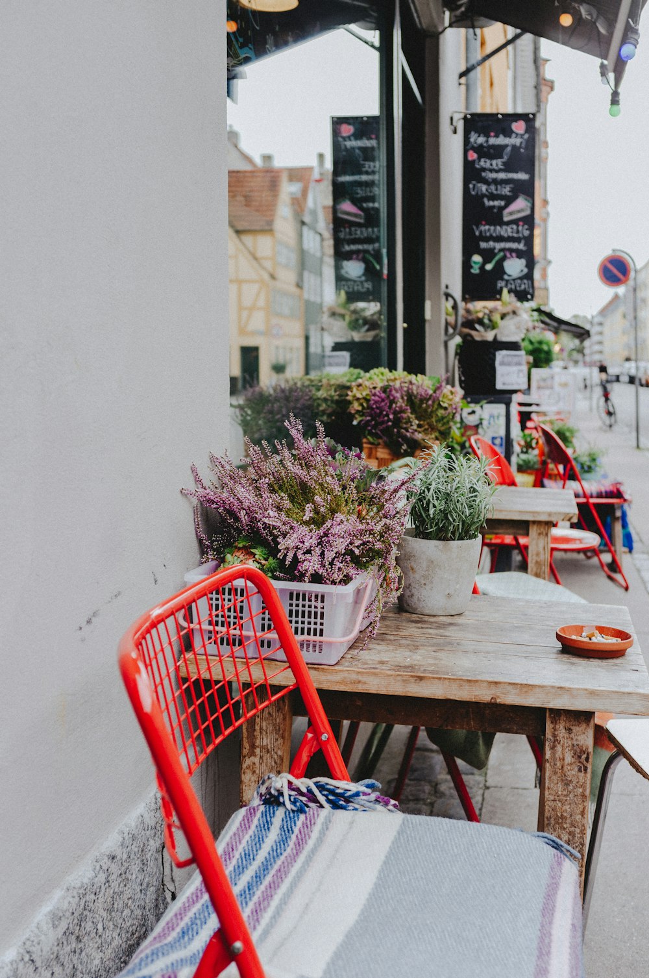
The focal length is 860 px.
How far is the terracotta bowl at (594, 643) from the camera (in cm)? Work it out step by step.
Endpoints: (556, 638), (632, 644)
Real span ≈ 17.5 cm
Span in the image = sqrt((632 - 556)^2 + (644 - 638)^2) = 76 px
Depth = focal length * real span / span in the image = 860 * 17.5 / 76 = 198.0 cm
